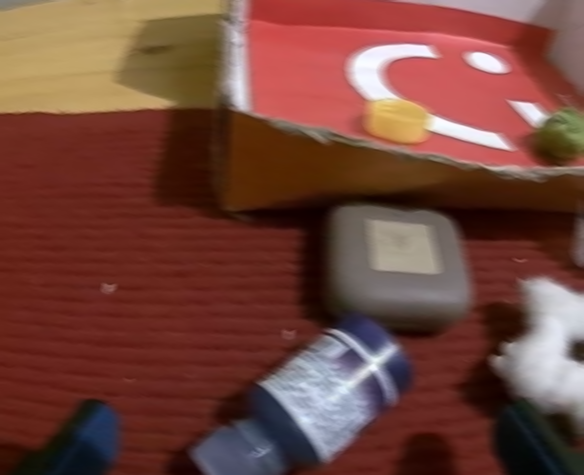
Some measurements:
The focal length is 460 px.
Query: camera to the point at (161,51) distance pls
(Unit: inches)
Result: 11.3in.
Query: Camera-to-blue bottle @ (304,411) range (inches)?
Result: 4.1in.
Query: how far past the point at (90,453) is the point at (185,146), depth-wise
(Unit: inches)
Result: 4.7in.
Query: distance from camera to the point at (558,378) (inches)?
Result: 4.6in.
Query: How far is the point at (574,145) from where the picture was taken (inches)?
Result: 8.0in.
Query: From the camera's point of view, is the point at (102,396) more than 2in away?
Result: Yes.
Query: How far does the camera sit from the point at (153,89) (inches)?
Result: 9.9in.
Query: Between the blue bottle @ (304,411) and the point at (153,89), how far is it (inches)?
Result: 8.4in.
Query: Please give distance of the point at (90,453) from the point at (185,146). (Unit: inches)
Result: 5.9in.
